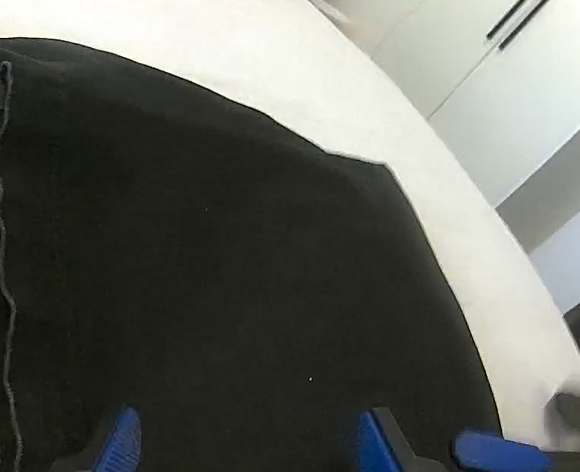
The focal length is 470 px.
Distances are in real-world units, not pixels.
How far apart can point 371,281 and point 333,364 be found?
2.42 inches

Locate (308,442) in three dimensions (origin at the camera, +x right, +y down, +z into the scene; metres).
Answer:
(0.007, 0.073, 0.158)

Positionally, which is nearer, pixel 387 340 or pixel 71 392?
pixel 71 392

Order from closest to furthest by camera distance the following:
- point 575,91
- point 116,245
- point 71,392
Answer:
point 71,392 < point 116,245 < point 575,91

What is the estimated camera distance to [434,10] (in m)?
1.810

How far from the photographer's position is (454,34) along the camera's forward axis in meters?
1.718

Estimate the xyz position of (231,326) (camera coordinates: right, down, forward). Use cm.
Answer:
(-2.2, 3.4, 17.6)

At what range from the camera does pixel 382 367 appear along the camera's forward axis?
0.664 feet

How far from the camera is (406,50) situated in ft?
6.286

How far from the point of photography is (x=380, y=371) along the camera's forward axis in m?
0.201

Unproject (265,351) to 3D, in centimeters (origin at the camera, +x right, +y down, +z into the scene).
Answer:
(-0.9, 4.4, 17.6)

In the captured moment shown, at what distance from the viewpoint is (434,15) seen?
1809 millimetres

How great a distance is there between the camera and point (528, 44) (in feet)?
4.800

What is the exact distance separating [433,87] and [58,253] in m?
1.856

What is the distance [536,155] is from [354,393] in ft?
4.944

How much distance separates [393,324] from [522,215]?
1.642 m

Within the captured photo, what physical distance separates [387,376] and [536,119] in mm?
1534

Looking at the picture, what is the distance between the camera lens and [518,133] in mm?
1472

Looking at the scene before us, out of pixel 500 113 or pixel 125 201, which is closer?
pixel 125 201

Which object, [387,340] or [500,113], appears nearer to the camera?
[387,340]

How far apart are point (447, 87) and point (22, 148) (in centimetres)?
179.6

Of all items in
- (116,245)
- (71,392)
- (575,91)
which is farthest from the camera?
(575,91)

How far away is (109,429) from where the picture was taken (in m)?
0.098
